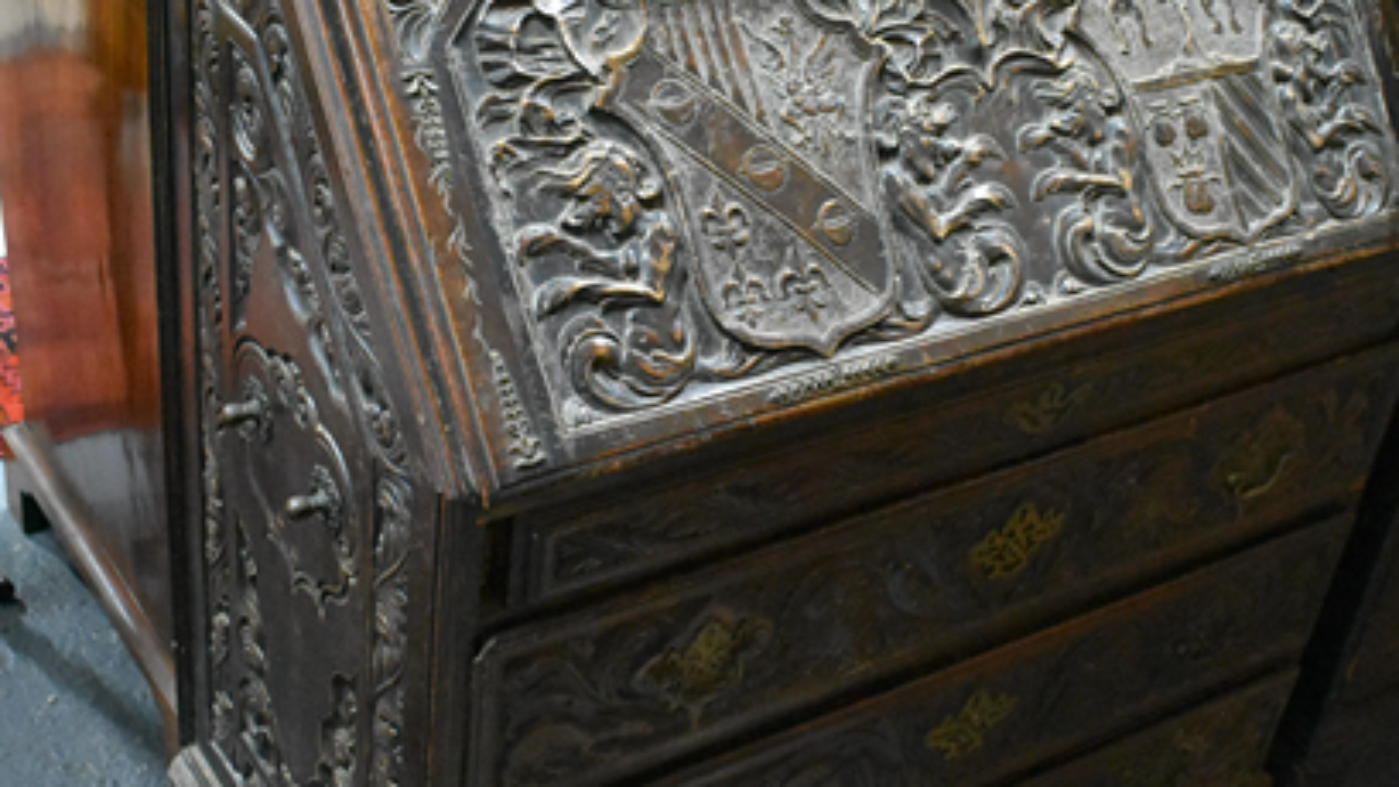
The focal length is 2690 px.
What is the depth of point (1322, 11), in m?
2.35
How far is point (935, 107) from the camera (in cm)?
213.9
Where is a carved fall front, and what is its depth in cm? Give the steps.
Location: (880, 97)
Endpoints: (429, 159), (1363, 46)
Size in pixels = √((1363 − 429)² + (159 − 46)²) = 941 px
Physical size ≈ 74.0 cm
Distance = focal length × physical size / size in pixels = 2690 × 74.0 / 941 = 211.5 cm
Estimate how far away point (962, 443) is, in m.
2.18
